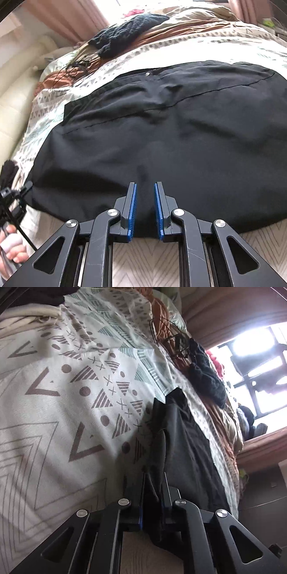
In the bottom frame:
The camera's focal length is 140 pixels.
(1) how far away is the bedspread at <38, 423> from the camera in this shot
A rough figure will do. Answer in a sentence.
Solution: The bedspread at <38, 423> lies at roughly 10 cm from the camera.
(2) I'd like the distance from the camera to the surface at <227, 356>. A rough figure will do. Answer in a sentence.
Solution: From where the picture was taken, the surface at <227, 356> is about 162 cm away.
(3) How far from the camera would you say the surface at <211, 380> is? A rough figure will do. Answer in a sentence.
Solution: Along the camera's viewing axis, the surface at <211, 380> is 67 cm out.
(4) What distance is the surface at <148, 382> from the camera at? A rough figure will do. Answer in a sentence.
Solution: By my estimate, the surface at <148, 382> is 32 cm from the camera.
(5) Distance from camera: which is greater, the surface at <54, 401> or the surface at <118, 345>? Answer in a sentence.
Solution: Of the surface at <54, 401> and the surface at <118, 345>, the one farther from the camera is the surface at <118, 345>.
